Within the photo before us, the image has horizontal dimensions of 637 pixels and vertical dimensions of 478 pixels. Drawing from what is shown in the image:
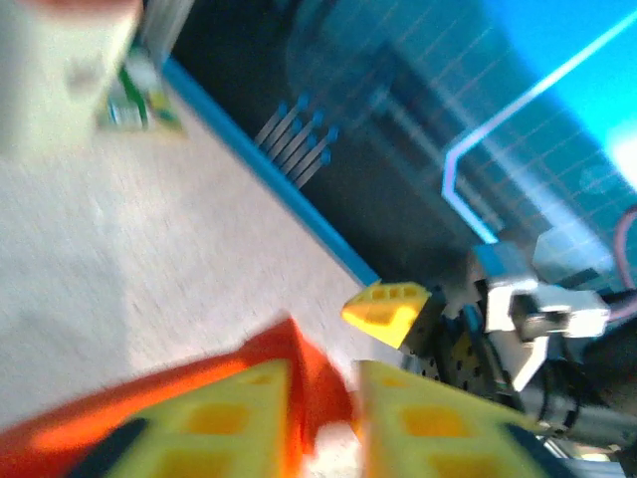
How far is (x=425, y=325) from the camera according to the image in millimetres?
297

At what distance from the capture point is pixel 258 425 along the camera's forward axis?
6.2 cm

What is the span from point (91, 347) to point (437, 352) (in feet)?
1.096

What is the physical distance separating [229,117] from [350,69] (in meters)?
0.256

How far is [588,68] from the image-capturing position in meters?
0.473

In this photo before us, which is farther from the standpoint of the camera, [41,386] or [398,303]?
[41,386]

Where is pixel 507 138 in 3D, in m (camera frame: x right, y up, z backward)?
(0.269, 0.142, -0.549)

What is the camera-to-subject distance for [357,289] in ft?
2.270

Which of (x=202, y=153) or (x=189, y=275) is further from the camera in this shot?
(x=202, y=153)

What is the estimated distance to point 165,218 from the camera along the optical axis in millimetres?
520

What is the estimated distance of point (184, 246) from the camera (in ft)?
1.694

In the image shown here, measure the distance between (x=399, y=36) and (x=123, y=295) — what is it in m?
0.492

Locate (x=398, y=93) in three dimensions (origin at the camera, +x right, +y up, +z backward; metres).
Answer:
(0.120, 0.217, -0.578)

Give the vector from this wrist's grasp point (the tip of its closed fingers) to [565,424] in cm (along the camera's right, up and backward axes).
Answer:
(16.0, -8.7, -15.7)

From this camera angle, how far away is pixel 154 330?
0.435m

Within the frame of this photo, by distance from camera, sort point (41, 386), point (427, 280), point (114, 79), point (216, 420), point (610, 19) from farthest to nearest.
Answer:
point (427, 280)
point (114, 79)
point (610, 19)
point (41, 386)
point (216, 420)

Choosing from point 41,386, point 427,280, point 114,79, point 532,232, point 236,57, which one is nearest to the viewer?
point 41,386

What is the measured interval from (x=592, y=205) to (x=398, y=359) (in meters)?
0.378

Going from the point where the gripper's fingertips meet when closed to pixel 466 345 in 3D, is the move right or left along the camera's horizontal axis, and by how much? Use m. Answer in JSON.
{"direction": "right", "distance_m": 0.098}

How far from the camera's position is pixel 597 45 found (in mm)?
459

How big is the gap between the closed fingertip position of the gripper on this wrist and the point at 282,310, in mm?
478

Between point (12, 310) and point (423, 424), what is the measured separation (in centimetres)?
42.8

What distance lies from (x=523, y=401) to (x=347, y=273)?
46.6cm

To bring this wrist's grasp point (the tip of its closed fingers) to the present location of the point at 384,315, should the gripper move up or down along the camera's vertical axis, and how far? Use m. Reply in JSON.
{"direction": "down", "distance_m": 0.023}

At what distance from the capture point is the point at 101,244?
44.7cm

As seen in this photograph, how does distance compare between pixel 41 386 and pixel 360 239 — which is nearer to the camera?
pixel 41 386

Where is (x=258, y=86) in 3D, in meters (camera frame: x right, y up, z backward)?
(-0.104, 0.264, -0.669)
